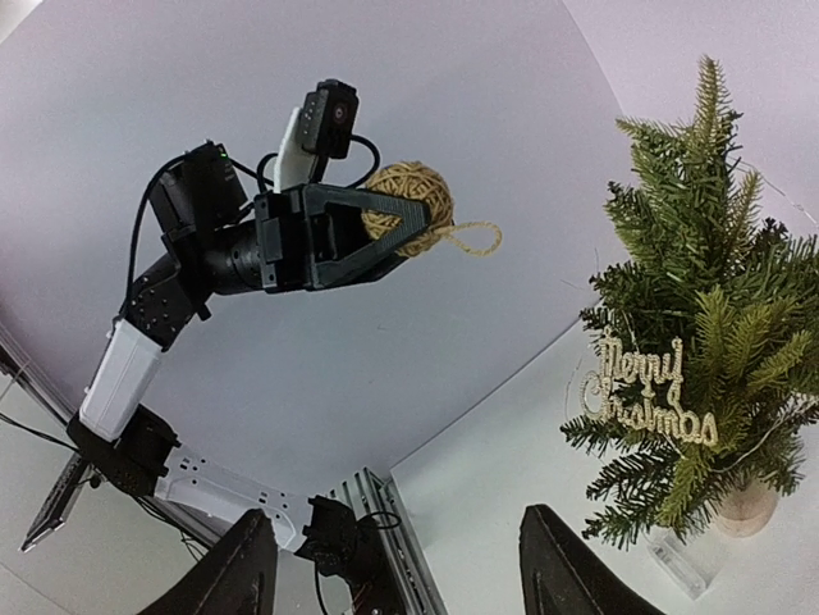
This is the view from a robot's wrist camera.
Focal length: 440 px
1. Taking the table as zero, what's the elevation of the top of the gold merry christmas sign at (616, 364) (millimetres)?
329
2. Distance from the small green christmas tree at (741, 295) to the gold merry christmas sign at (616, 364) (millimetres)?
88
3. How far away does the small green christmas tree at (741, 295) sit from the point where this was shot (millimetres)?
201
